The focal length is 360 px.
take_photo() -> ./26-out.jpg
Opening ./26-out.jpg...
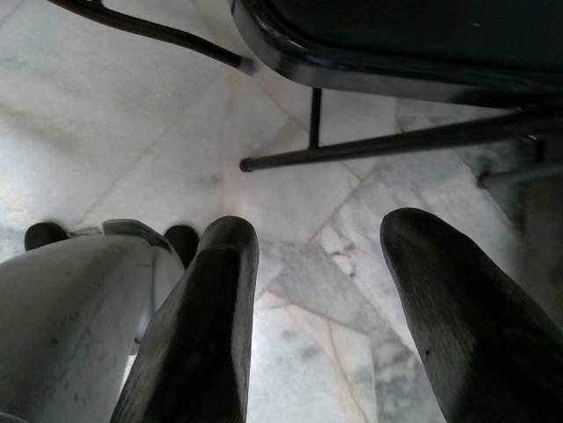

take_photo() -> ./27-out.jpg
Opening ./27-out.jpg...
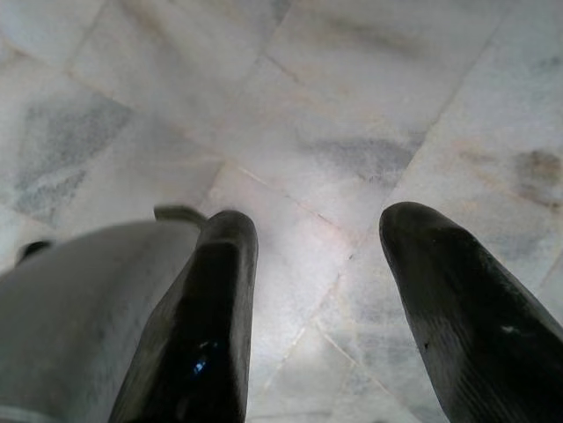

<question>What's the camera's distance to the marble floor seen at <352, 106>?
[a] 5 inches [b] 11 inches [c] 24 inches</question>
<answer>c</answer>
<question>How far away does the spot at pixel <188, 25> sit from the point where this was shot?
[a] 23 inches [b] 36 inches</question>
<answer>a</answer>
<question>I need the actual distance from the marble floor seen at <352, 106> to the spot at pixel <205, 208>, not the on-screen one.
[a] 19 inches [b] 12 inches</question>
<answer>b</answer>
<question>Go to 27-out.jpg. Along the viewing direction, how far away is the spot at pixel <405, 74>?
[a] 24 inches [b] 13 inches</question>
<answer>a</answer>
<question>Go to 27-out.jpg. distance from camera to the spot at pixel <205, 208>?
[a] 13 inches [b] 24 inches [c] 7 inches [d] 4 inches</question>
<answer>b</answer>
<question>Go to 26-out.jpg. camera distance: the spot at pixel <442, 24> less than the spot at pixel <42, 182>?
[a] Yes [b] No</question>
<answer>a</answer>
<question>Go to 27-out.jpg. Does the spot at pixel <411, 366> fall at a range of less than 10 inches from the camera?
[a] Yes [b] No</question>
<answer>b</answer>
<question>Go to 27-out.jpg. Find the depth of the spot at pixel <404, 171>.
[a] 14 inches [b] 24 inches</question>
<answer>b</answer>
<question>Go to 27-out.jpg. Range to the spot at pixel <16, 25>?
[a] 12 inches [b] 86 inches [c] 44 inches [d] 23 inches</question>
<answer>d</answer>
